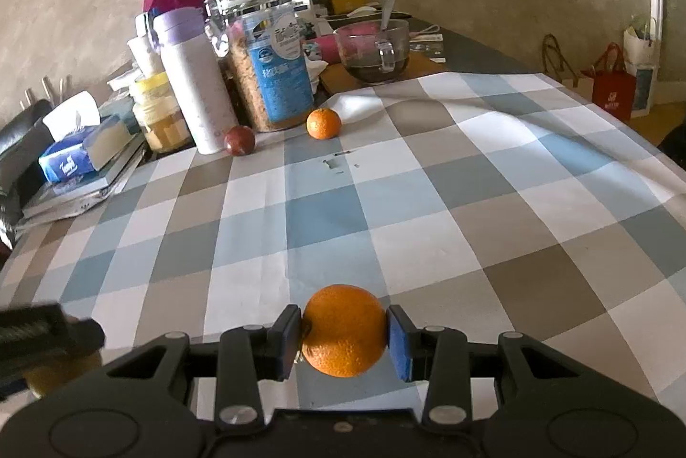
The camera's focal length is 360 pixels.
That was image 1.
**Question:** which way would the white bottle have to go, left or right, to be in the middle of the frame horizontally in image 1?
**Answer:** Right.

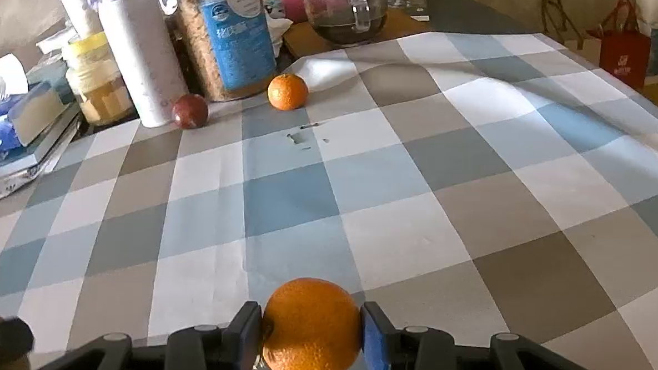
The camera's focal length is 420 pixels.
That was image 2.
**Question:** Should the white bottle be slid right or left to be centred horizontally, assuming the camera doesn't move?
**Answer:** Right.

